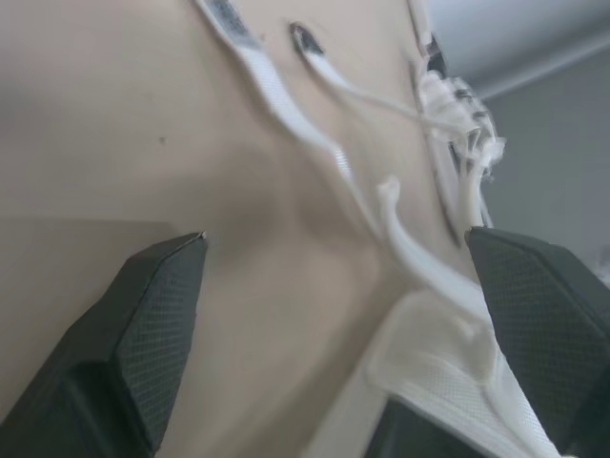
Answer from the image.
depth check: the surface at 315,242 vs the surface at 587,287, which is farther The surface at 315,242.
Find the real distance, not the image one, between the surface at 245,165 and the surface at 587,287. ~9.9 centimetres.
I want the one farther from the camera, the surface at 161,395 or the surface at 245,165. The surface at 245,165.
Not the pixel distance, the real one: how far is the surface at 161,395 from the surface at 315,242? ~8.6 centimetres.
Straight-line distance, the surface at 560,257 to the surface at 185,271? ~7.8 centimetres.
